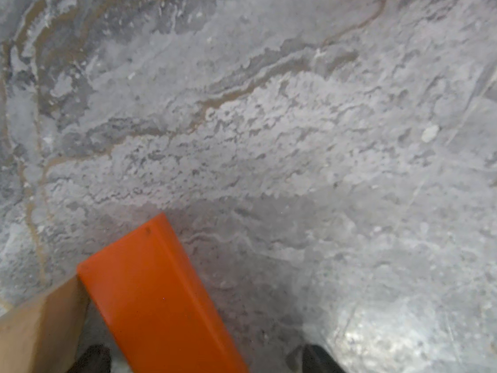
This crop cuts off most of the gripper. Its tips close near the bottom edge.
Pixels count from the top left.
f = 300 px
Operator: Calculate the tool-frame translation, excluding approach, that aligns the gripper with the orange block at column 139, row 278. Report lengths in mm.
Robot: left: 20 mm, up: 28 mm
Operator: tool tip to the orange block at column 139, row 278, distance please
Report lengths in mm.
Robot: ~34 mm
